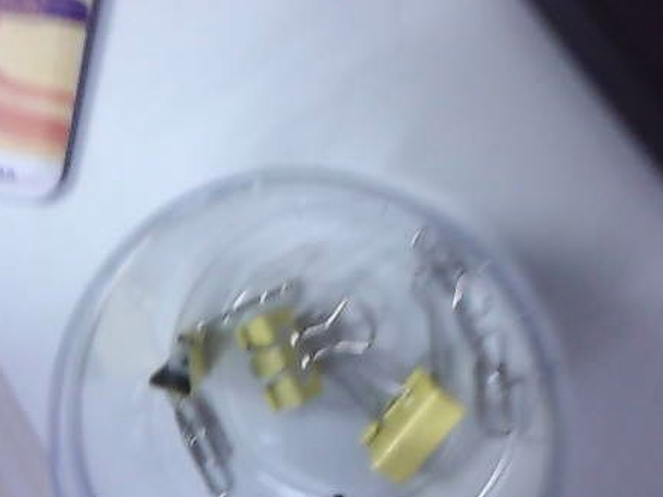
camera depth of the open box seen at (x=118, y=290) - 20.4 cm.
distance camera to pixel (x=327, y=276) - 19.5 cm.
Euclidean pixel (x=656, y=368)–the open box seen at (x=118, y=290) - 14.9 cm.
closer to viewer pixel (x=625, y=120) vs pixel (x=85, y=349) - Pixel (x=625, y=120).
